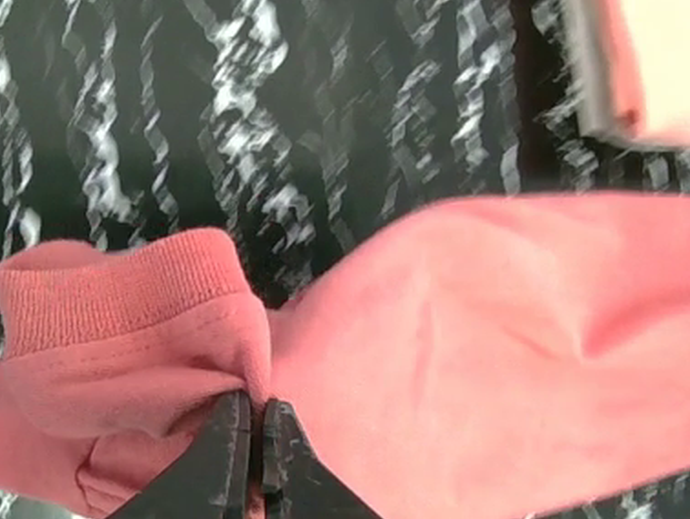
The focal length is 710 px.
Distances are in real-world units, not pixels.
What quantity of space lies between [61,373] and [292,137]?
0.41m

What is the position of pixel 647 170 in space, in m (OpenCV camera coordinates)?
(0.296, -0.086, 0.746)

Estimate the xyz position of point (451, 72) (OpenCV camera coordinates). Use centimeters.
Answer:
(8.9, -15.8, 63.5)

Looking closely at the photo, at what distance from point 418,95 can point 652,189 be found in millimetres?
286

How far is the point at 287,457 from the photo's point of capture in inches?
4.07

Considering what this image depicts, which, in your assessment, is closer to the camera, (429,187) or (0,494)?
(0,494)

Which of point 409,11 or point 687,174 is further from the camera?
point 687,174

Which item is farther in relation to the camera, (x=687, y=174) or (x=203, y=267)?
(x=687, y=174)

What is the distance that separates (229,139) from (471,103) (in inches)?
9.25

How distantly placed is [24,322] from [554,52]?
653mm

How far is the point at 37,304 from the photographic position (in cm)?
14.6

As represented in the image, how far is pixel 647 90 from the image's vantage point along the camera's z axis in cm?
65.2

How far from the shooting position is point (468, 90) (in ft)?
2.10

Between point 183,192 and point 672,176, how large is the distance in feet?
1.72

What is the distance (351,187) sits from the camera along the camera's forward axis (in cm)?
55.9

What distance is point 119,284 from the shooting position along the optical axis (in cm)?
14.9

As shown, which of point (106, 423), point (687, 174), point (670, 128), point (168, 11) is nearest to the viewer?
point (106, 423)

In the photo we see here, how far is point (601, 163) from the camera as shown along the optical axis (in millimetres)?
713

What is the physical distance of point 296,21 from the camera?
22.09 inches

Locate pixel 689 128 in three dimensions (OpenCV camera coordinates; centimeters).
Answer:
(30.6, -11.5, 68.2)

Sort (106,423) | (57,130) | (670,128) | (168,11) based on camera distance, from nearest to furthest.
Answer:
(106,423) → (57,130) → (168,11) → (670,128)

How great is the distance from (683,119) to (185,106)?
0.45 meters

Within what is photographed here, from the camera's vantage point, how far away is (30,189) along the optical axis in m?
0.43
